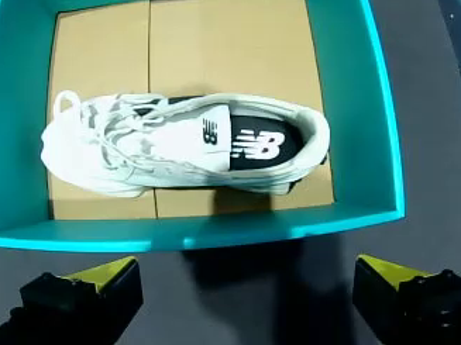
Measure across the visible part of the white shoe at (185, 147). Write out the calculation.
Physical size ≈ 7.6 cm
Edge pixels: (185, 187), (186, 97)
Size in pixels = √((186 − 185)² + (187 − 97)²) = 90 px
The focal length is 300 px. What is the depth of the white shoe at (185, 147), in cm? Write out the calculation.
Depth = focal length × physical size / size in pixels = 300 × 7.6 / 90 = 25.3 cm
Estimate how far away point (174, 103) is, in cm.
26.4
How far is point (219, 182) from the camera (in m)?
0.247
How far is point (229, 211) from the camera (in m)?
0.336
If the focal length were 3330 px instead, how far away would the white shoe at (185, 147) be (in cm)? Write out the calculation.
Depth = focal length × physical size / size in pixels = 3330 × 7.6 / 90 = 281.2 cm
